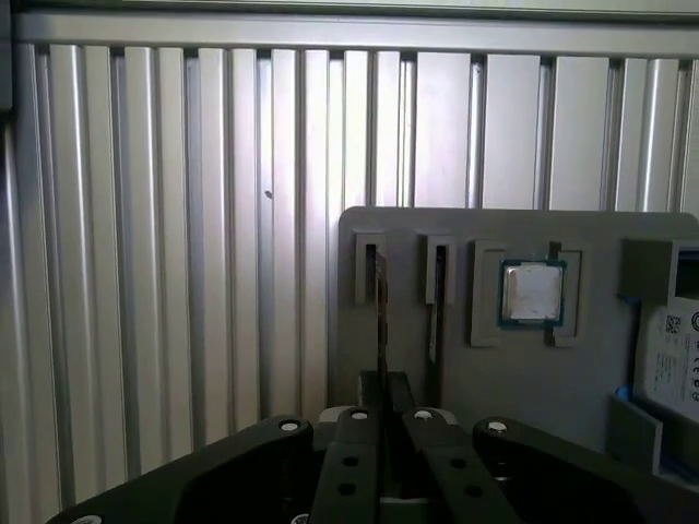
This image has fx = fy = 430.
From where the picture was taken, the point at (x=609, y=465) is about 0.093 m away.
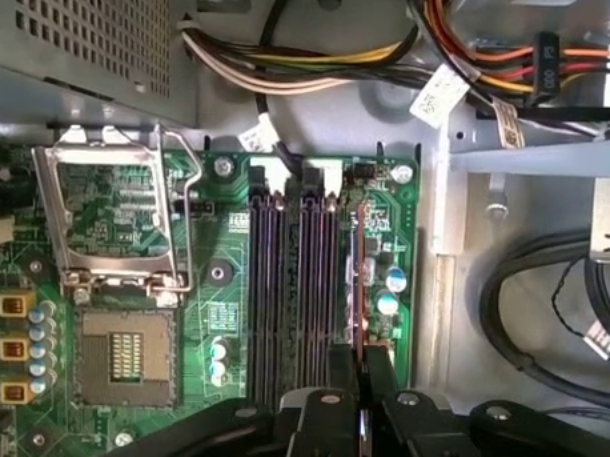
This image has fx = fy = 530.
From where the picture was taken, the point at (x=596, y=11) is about 0.158 m away.
